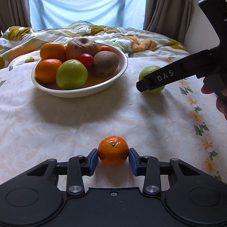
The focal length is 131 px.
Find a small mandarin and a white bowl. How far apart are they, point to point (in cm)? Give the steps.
Small mandarin: at (113, 150), depth ≈ 12.9 cm
White bowl: at (122, 57), depth ≈ 24.1 cm
Offset across the image ≈ 16.0 cm
Depth offset = 24.1 − 12.9 = 11.2 cm
Total distance = √(offset across the image² + depth offset²) = √(16.0² + 11.2²) = 19.5 cm
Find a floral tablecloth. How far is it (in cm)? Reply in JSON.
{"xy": [61, 122], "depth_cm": 18.5}
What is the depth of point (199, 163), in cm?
15.8
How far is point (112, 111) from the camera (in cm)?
20.2
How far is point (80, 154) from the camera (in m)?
0.160
